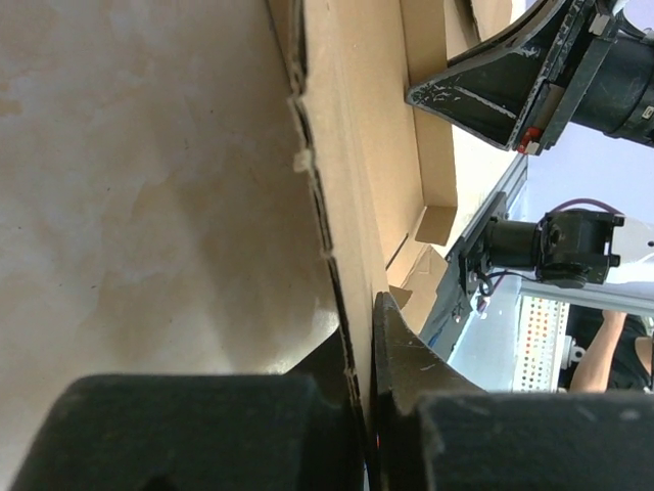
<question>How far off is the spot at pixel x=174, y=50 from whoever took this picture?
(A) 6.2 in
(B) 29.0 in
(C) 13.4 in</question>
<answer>(A)</answer>
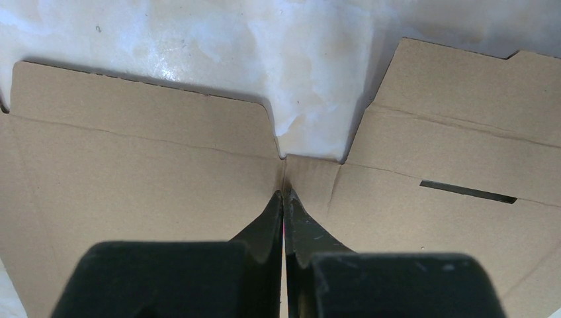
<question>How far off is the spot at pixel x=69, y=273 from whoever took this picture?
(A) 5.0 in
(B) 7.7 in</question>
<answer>(B)</answer>
